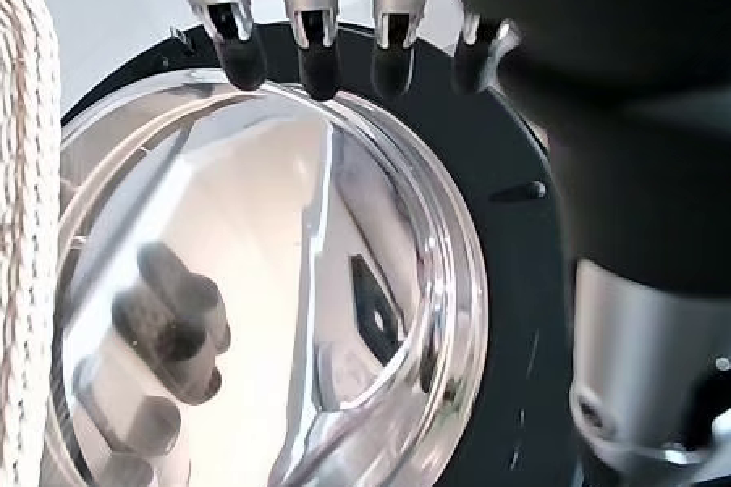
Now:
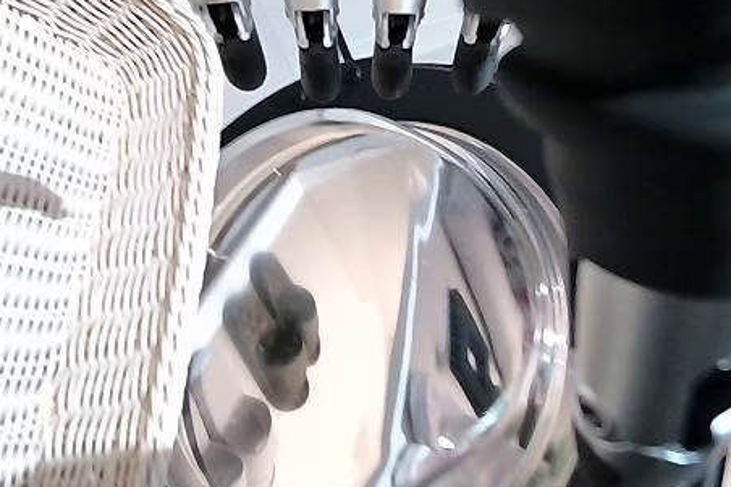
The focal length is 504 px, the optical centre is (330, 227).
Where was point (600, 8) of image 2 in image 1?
on the gripper
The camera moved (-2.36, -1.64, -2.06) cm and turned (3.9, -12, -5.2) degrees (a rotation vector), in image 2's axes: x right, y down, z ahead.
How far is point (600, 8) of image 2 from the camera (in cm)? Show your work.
Match in image 1: it moves with the camera, so can't triangulate
Estimated depth: about 5.1 cm
